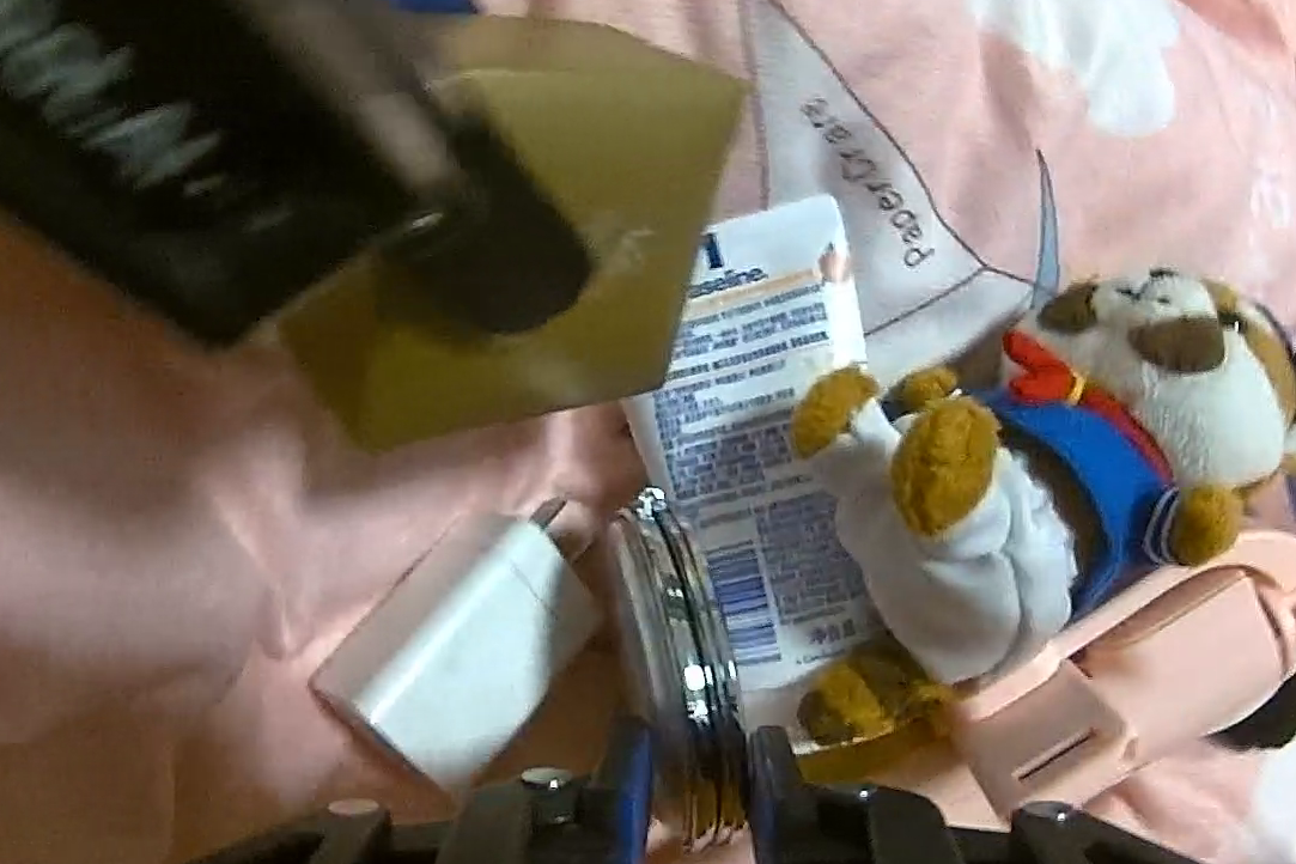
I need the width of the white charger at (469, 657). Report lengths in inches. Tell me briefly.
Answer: Measured across, the white charger at (469, 657) comes to 1.6 inches.
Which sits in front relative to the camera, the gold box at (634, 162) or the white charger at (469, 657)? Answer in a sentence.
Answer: Between the white charger at (469, 657) and the gold box at (634, 162), the nearer to the camera turns out to be the gold box.
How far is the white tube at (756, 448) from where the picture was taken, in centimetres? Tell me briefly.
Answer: The depth of the white tube at (756, 448) is 19.1 centimetres.
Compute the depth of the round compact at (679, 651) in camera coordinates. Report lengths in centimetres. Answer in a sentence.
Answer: In this image, the depth of the round compact at (679, 651) is roughly 14.2 centimetres.
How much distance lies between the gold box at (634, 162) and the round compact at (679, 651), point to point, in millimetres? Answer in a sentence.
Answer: The direct distance between the gold box at (634, 162) and the round compact at (679, 651) works out to 76 millimetres.
